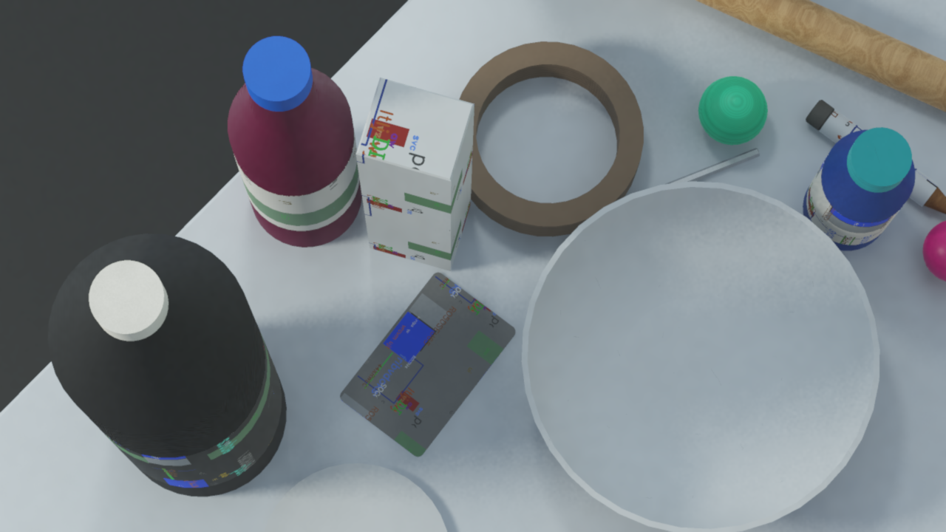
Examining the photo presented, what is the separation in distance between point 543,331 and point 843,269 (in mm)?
157

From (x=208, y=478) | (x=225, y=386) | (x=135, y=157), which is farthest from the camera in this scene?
(x=135, y=157)

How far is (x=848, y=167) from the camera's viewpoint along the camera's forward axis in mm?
1210

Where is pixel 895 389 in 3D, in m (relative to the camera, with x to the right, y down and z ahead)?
(0.223, 0.065, 1.288)

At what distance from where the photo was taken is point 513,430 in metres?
1.281

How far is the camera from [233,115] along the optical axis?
116.1cm

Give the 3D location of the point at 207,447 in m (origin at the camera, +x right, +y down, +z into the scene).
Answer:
(-0.121, 0.083, 1.117)

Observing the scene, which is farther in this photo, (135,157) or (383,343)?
(135,157)

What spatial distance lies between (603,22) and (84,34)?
74.3 cm

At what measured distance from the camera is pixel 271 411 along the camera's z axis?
1195mm

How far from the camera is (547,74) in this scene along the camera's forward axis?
1318 millimetres

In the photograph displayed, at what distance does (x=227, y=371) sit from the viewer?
3.419 feet

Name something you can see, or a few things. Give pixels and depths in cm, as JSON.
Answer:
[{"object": "ball", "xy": [732, 110], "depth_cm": 128.2}, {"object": "bottle", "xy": [295, 145], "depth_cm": 113.9}]

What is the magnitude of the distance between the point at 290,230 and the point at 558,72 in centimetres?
17.1

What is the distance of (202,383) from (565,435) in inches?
10.78

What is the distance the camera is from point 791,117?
131.9cm

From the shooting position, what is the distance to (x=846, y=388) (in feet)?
4.127

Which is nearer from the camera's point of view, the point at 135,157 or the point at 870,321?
the point at 870,321
